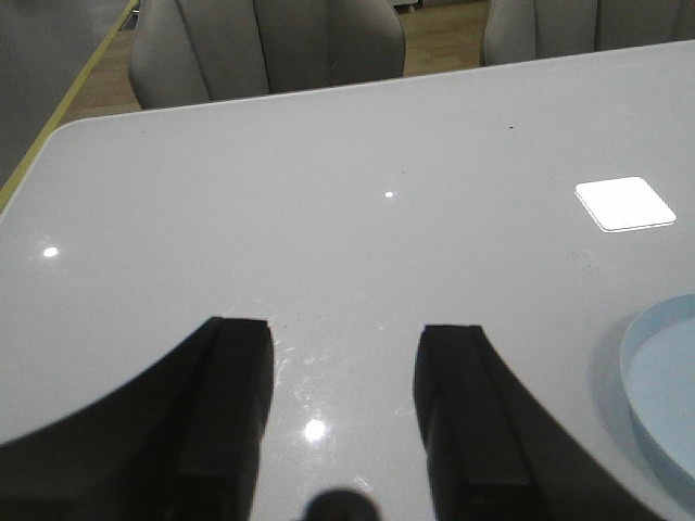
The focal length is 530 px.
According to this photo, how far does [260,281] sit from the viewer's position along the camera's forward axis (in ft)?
1.683

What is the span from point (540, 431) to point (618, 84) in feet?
2.589

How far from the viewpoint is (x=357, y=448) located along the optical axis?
375mm

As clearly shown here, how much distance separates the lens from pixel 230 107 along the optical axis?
0.802 metres

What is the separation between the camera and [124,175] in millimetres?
684

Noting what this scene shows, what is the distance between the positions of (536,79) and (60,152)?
26.90 inches

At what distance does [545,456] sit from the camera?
7.5 cm

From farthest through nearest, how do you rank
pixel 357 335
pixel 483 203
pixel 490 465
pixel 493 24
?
pixel 493 24, pixel 483 203, pixel 357 335, pixel 490 465

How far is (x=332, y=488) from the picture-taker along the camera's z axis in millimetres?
355

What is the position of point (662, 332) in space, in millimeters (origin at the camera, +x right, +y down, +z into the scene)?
(247, 76, 422)

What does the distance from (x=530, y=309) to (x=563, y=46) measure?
0.719 m

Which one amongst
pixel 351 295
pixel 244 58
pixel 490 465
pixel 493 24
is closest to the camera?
pixel 490 465

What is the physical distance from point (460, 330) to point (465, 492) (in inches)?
1.73

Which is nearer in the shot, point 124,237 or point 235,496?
point 235,496

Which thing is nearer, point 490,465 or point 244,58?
point 490,465

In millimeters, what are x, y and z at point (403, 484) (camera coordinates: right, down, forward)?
(36, 163, 353)

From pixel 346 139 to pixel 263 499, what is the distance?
0.464 m

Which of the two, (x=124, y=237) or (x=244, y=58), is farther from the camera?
(x=244, y=58)

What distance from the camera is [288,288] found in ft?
1.646

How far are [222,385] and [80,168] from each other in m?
0.704

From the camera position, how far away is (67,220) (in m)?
0.618

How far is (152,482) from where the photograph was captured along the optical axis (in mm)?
73

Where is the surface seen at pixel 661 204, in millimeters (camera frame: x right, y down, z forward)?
(317, -32, 544)
